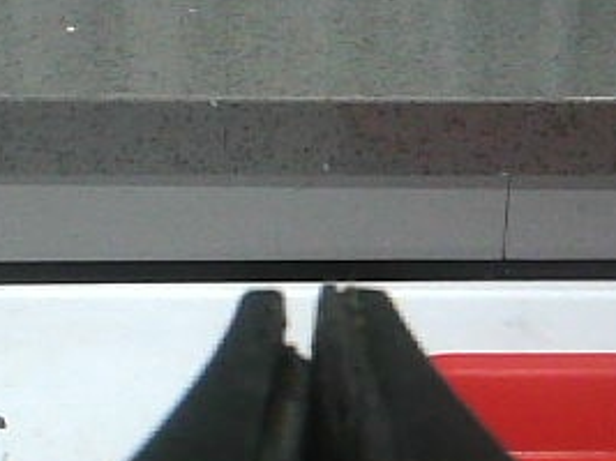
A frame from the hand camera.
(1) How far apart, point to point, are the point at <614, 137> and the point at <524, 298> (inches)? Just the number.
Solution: 3
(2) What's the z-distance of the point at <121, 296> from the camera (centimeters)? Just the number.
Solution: 54
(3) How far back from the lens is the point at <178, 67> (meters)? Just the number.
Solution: 0.56
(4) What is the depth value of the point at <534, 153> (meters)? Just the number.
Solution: 0.53
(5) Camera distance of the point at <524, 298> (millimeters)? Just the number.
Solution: 542
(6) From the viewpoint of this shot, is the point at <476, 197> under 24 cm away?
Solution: No
